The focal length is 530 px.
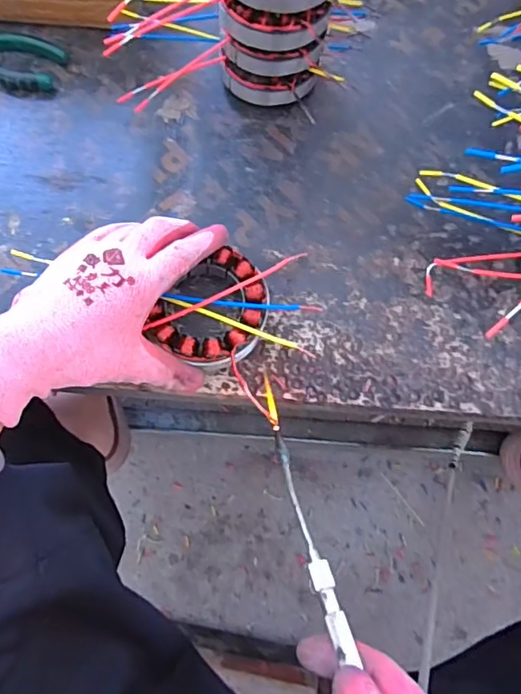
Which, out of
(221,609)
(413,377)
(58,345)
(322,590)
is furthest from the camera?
(221,609)

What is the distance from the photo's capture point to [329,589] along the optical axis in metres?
0.333

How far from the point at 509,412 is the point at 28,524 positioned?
31.7 centimetres

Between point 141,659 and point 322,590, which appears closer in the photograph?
point 322,590

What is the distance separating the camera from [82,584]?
365 millimetres

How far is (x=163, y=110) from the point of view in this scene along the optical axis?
1.399ft

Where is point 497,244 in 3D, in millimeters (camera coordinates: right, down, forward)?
(181, -82, 413)

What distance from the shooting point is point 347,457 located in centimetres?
92.0

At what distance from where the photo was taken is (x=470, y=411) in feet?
1.249

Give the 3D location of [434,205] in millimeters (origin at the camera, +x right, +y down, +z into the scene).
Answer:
(129, -107, 390)

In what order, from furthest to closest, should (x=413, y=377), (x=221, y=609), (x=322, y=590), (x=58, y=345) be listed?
(x=221, y=609) > (x=413, y=377) > (x=322, y=590) > (x=58, y=345)

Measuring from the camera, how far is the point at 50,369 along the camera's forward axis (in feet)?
0.923

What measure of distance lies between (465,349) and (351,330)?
3.16 inches

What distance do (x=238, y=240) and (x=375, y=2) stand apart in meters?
0.299

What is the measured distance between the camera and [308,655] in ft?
1.072

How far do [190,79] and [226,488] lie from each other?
64.1cm

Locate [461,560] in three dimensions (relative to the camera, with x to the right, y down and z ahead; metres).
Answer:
(0.301, 0.313, 0.891)

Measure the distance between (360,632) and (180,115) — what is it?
0.798 metres

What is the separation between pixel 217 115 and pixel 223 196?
3.17 inches

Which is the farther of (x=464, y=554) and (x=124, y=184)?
(x=464, y=554)

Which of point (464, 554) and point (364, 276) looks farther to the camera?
point (464, 554)

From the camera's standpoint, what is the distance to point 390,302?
0.398 metres

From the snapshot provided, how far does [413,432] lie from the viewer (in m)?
0.775
